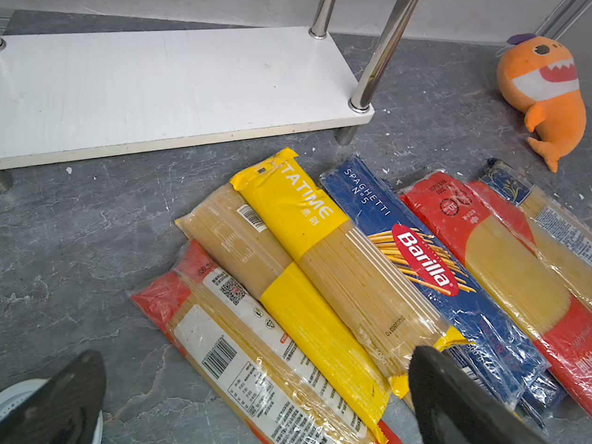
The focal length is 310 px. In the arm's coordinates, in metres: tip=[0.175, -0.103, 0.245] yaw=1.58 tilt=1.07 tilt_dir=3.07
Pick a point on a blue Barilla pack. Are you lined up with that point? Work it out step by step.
Blue Barilla pack: at (427, 261)
Where the gripper would land, going straight down: (217, 409)
Error right in the image ≈ 0.207 m
Error up in the image ≈ 0.117 m
Image right, in the arm's axes = (cos(yaw), sin(yaw)) = (cos(1.58), sin(1.58)) = (-0.009, 1.000)
Image up, in the arm's axes = (-sin(yaw), cos(yaw)) = (-1.000, -0.009)
Move = error right · image right + error up · image up = 0.207 · (-0.009, 1.000) + 0.117 · (-1.000, -0.009) = (-0.119, 0.206) m
Target = tip + move = (0.175, -0.103) + (-0.119, 0.206) = (0.056, 0.103) m
Distance to move = √((-0.119)² + 0.206²) = 0.238 m
Lined up (within 0.02 m)? 0.238 ≥ 0.02, so no
